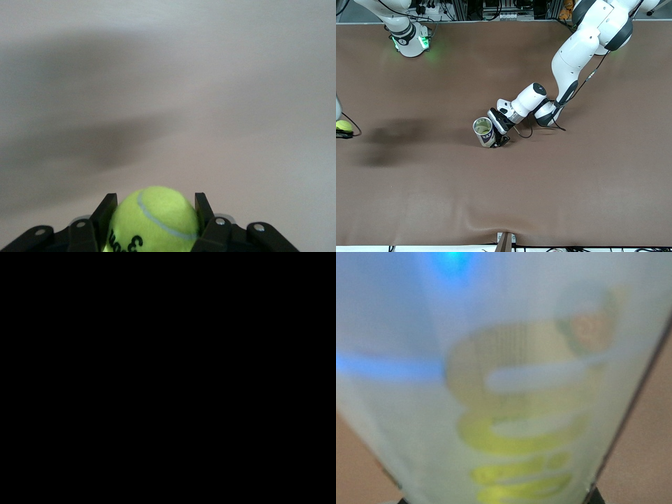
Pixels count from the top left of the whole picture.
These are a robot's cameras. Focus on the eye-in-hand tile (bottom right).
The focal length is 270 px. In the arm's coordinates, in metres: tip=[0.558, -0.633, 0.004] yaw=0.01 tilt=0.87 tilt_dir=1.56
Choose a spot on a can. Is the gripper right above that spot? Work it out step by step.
Can: at (529, 396)
Where the gripper would land: (507, 493)
Offset right in the picture: about 0.011 m
Offset up in the picture: about -0.019 m (as if seen from straight overhead; perspective puts the point's pixel above the landing spot)
Picture right, in the arm's axes = (cos(yaw), sin(yaw)) = (cos(0.01), sin(0.01)) = (1.000, 0.010)
Picture up, in the arm's axes = (-sin(yaw), cos(yaw)) = (-0.010, 1.000)
Move = offset right * picture right + offset up * picture up = 0.011 * (1.000, 0.010) + (-0.019) * (-0.010, 1.000) = (0.011, -0.019) m
Target = tip + move = (0.558, -0.633) + (0.011, -0.019) = (0.569, -0.652) m
Distance to move = sqrt(0.011^2 + (-0.019)^2) = 0.022 m
Lined up (within 0.02 m)? 0.022 >= 0.02, so no
